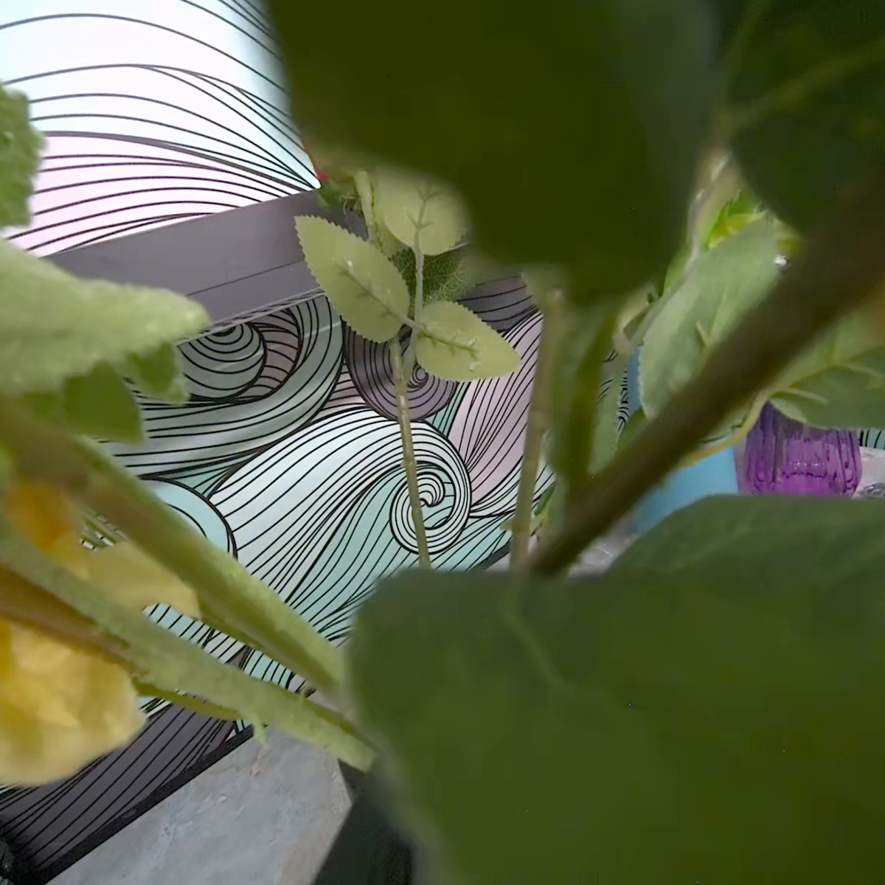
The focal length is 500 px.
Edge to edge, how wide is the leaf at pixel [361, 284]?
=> 2.6 centimetres.
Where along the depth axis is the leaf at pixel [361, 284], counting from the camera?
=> 19.7 centimetres.
